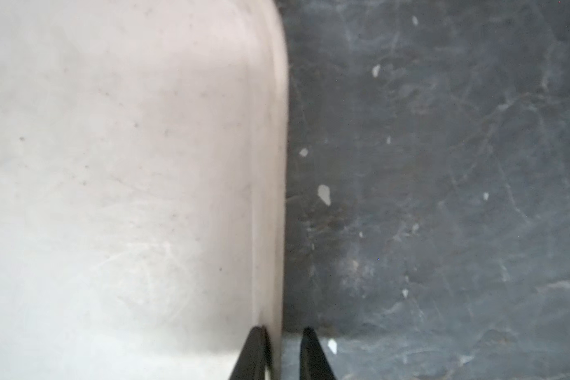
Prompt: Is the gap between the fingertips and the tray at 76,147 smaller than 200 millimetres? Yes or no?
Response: Yes

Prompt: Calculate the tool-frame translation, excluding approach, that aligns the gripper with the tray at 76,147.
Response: Left 61 millimetres; up 61 millimetres

